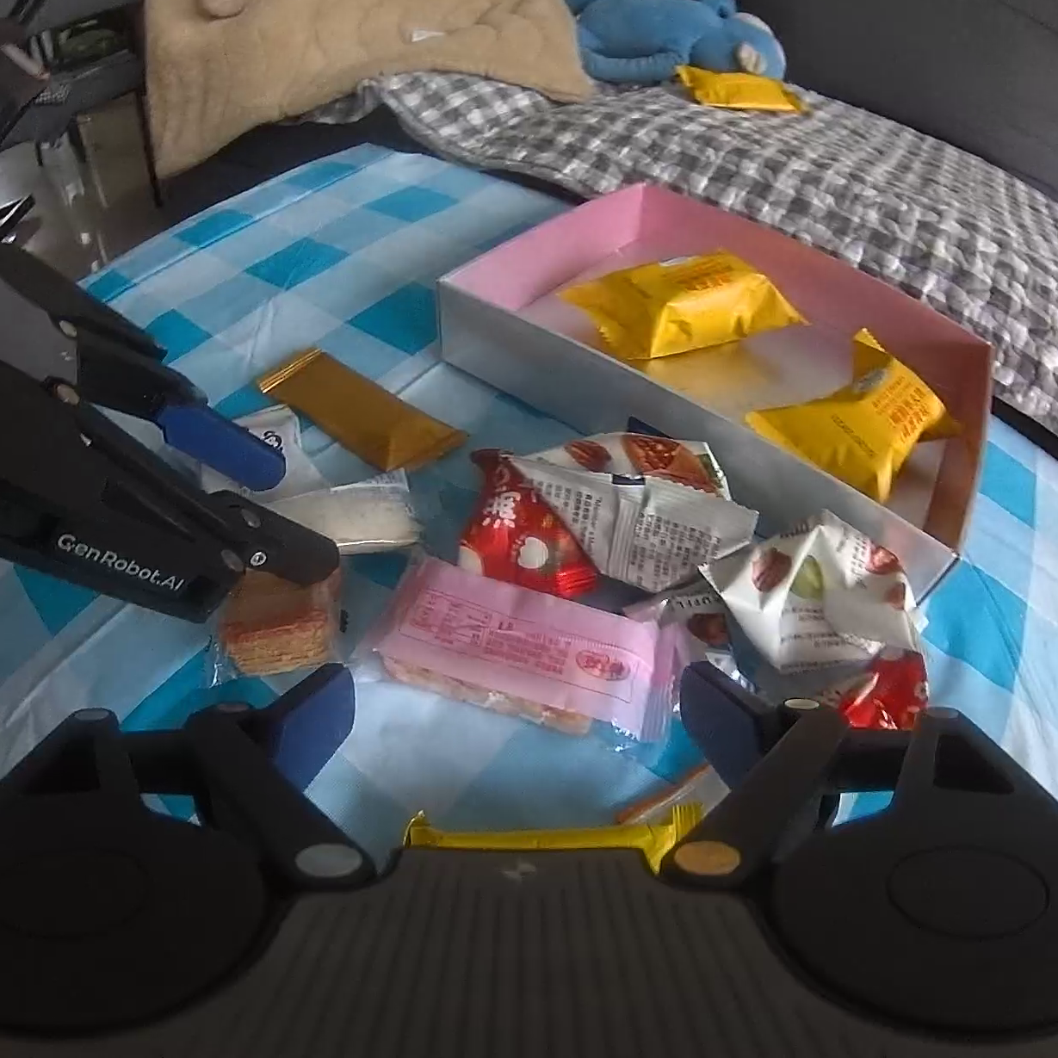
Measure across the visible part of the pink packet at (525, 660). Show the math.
Physical size ≈ 3.7 cm
Endpoints: (511, 713), (544, 594)
Apparent size = √((544 - 511)² + (713 - 594)²) = 123 px
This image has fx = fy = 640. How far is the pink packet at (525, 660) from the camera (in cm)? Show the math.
Distance = focal length × physical size / apparent size = 640 × 3.7 / 123 = 19.3 cm
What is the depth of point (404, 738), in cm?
19.4
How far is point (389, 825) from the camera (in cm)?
17.5
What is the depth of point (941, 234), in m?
0.34
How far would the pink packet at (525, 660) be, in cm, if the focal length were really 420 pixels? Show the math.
Distance = focal length × physical size / apparent size = 420 × 3.7 / 123 = 12.6 cm
